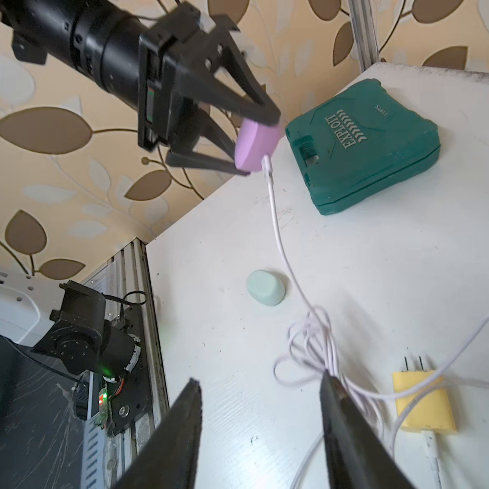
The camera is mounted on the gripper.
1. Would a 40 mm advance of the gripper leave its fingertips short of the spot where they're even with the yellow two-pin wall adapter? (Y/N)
Y
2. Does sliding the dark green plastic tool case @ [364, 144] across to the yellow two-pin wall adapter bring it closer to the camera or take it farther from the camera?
closer
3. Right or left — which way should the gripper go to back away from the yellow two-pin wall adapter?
left
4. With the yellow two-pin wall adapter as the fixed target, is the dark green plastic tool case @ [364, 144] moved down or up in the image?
down
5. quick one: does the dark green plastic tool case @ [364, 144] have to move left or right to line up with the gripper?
left
